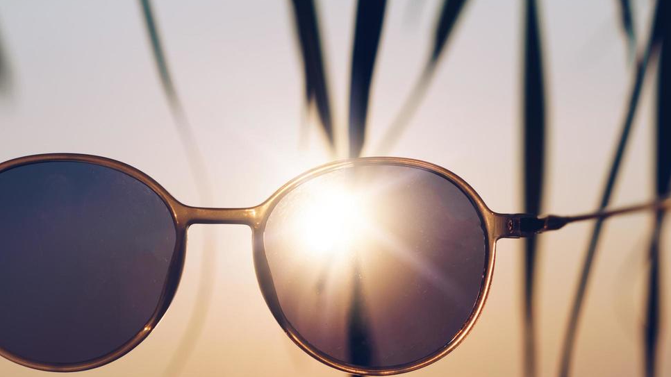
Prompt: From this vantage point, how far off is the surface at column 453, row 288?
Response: 24.8 centimetres.

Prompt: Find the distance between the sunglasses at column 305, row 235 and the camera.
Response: 24.9 centimetres.

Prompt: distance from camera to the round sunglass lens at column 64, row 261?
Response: 24.3 centimetres.

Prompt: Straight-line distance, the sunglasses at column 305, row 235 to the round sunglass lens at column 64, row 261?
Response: 6.1 centimetres.

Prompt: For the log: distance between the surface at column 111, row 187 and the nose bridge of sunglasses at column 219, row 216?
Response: 2.8 centimetres.

